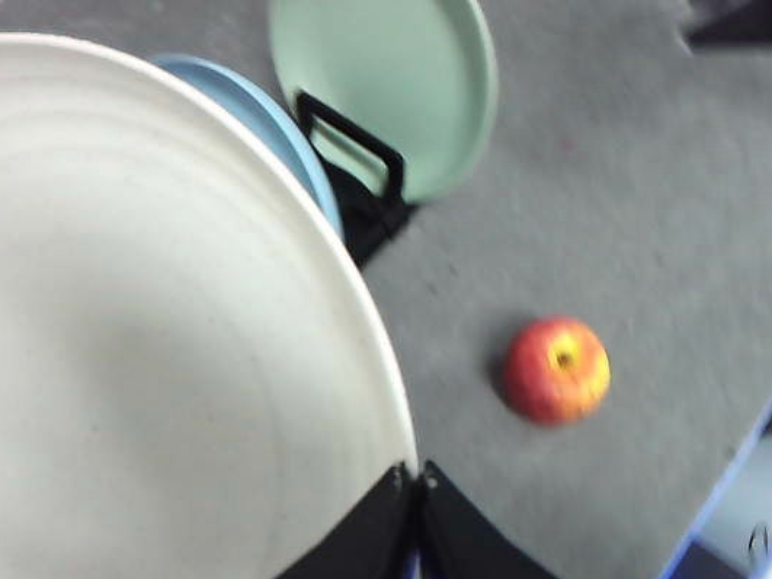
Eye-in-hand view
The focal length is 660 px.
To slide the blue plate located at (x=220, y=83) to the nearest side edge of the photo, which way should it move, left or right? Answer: left
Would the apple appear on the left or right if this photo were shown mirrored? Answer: left
